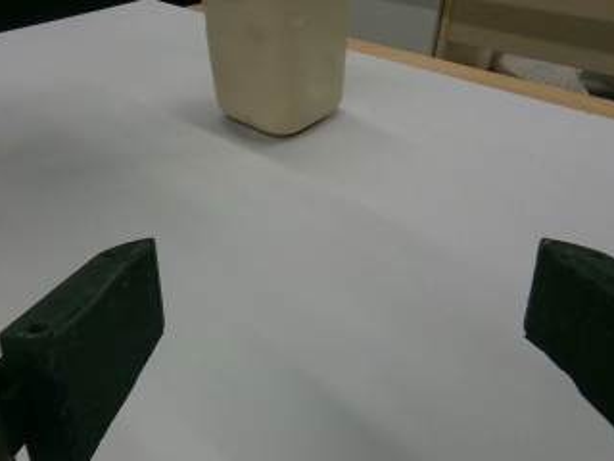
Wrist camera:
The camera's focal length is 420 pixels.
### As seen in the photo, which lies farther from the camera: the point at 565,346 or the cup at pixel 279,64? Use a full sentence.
Comparing the point at 565,346 with the cup at pixel 279,64, the object at greater depth is the cup at pixel 279,64.

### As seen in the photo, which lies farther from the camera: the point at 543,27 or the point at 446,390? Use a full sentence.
Comparing the point at 543,27 with the point at 446,390, the object at greater depth is the point at 543,27.

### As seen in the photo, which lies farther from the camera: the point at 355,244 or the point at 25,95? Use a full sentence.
Comparing the point at 355,244 with the point at 25,95, the object at greater depth is the point at 25,95.

